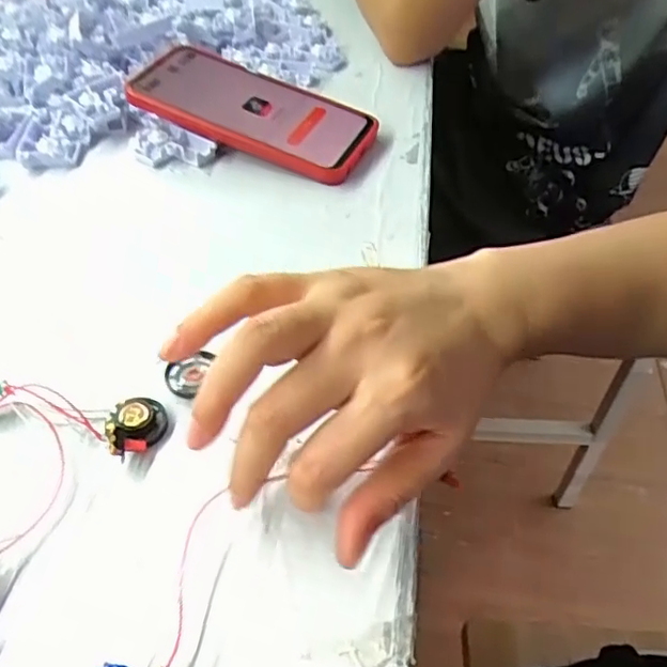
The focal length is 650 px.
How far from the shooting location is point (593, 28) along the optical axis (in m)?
0.665

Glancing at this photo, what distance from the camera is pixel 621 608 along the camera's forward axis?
3.060 ft

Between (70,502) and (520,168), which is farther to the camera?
(520,168)

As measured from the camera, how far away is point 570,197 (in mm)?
735

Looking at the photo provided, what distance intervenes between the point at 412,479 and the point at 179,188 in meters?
0.274

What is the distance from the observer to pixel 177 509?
25.4cm

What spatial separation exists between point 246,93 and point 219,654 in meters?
0.363

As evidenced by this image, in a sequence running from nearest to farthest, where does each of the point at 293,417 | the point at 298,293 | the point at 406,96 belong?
the point at 293,417
the point at 298,293
the point at 406,96

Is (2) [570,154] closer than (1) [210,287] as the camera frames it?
No

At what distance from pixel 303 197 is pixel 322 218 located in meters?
0.022

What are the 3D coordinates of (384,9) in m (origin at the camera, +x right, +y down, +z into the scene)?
(0.058, -0.373, 0.746)

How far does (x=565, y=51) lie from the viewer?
2.288ft

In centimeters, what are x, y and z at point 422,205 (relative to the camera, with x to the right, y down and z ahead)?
(5.5, -7.9, 40.3)

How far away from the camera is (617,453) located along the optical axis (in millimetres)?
1125

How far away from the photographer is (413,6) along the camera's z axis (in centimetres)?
71.9

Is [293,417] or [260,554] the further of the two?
[260,554]

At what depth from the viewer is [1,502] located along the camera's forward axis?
0.259m

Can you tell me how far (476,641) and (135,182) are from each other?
42.5 centimetres

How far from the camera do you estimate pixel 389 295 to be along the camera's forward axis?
0.241 m

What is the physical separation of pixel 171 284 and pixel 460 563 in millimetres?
729

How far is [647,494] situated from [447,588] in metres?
0.392

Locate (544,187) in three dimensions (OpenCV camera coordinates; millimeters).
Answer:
(239, -165, 733)

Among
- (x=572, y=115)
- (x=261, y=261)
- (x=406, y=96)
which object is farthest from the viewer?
(x=572, y=115)
